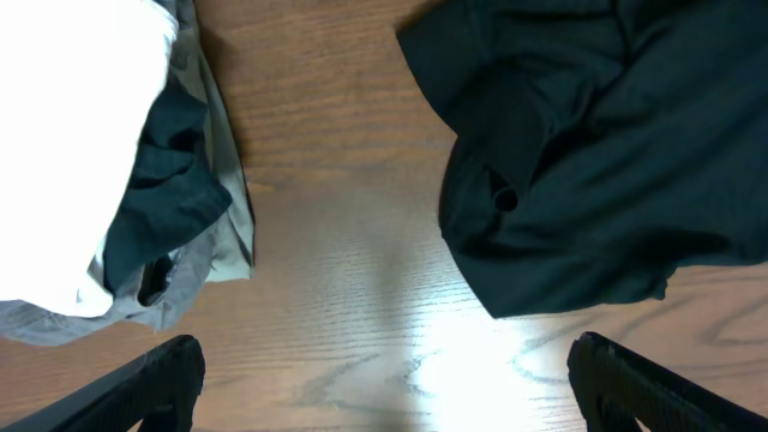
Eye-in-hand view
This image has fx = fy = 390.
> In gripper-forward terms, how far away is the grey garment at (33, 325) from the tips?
0.17 meters
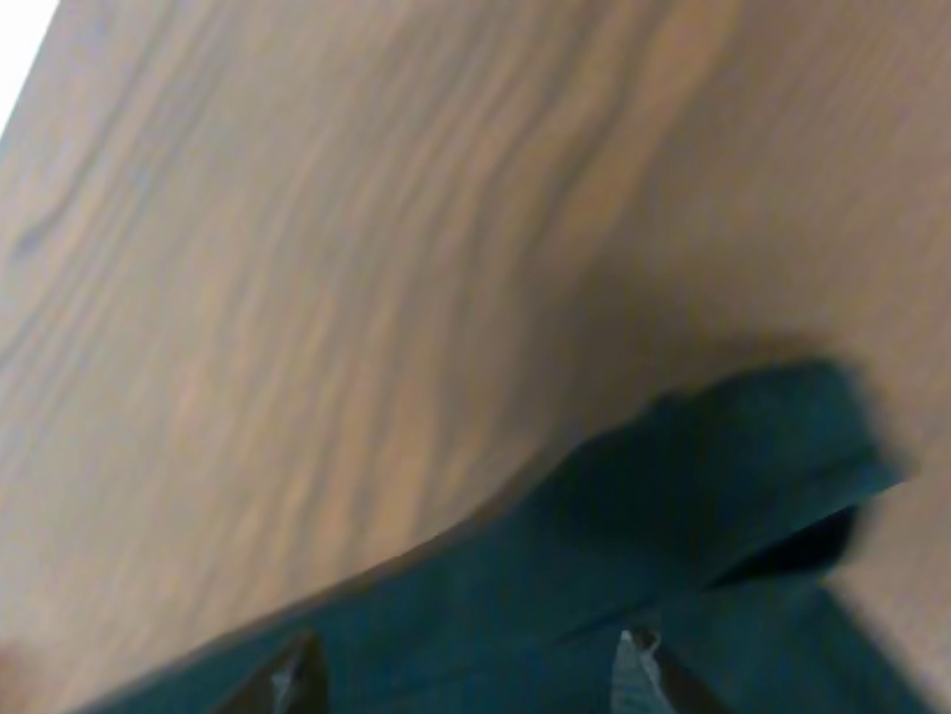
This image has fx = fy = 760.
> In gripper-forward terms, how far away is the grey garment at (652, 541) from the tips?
0.09 meters
